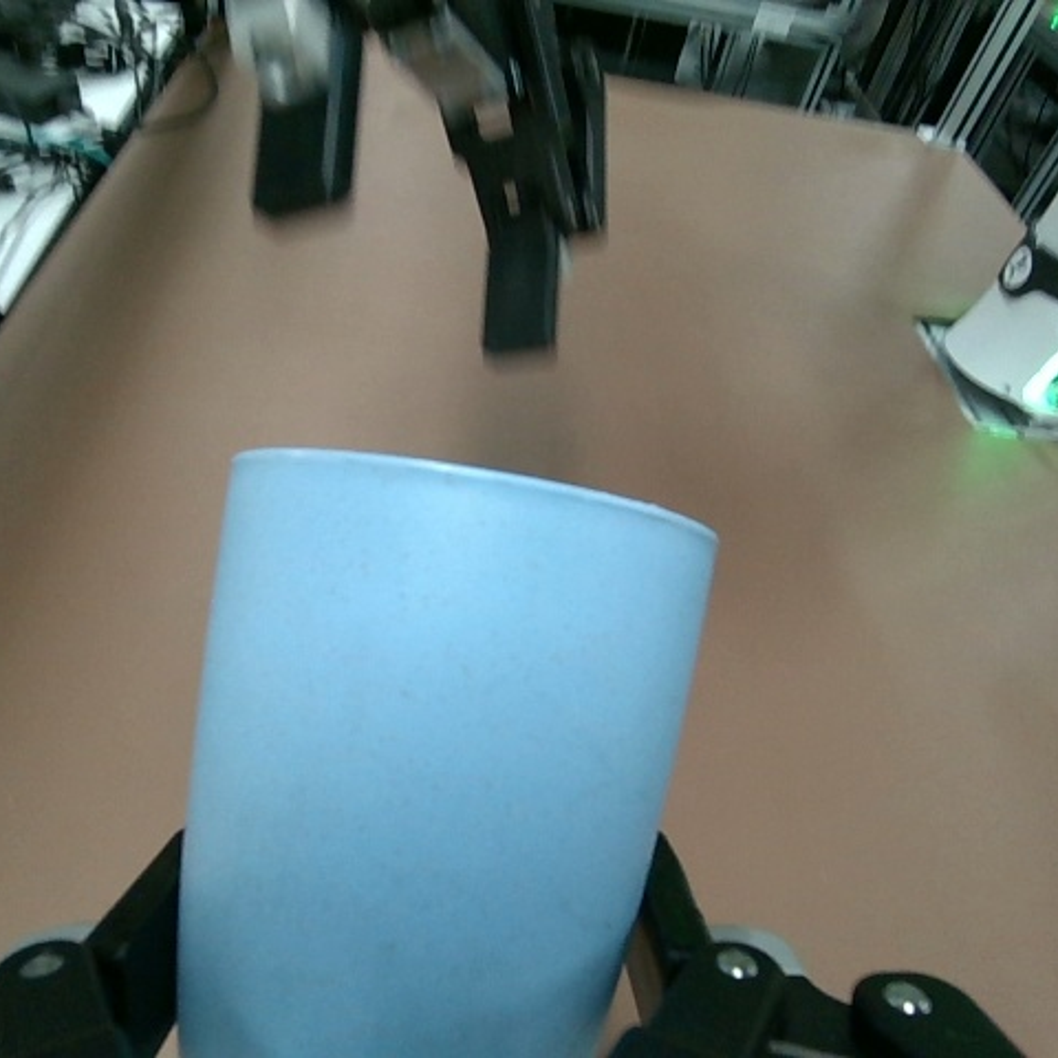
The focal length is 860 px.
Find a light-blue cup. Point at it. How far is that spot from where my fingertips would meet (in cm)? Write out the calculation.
Where the fingertips would meet: at (420, 861), depth ≈ 16.4 cm
Light-blue cup: at (455, 649), depth ≈ 14.6 cm
Forward = object depth - fingertip depth = 14.6 - 16.4 = -1.8 cm
Right of the fingertips ≈ 0.7 cm
Down from the fingertips ≈ -4.3 cm
Distance = √(forward² + right² + down²) = √((-1.8)² + 0.7² + (-4.3)²) = 4.7 cm
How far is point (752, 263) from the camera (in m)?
1.019
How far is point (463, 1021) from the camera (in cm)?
15.2
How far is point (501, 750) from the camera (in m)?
0.150
